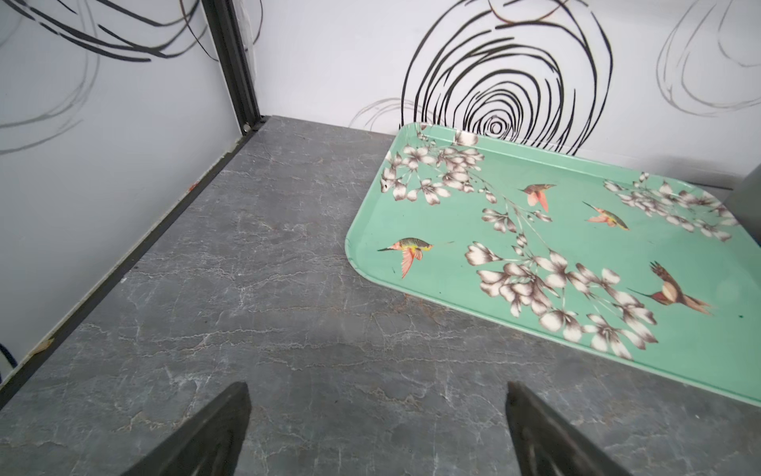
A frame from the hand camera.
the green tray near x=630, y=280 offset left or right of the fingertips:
right: 264 mm
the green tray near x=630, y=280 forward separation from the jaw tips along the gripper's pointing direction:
168 mm
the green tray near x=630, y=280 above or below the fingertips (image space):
above
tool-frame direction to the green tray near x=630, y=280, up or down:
down
